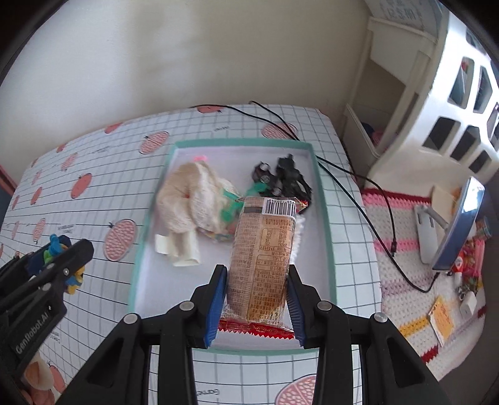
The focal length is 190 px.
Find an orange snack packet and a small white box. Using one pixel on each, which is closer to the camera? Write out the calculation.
Orange snack packet: pixel (265, 252), depth: about 10.8 cm
Small white box: pixel (184, 249), depth: about 20.1 cm
Comparison: 10.8 < 20.1
Closer: orange snack packet
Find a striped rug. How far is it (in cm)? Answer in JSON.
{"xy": [414, 218], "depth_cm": 25.0}
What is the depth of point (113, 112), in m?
0.47
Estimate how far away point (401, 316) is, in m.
0.18
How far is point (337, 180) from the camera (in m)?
0.28
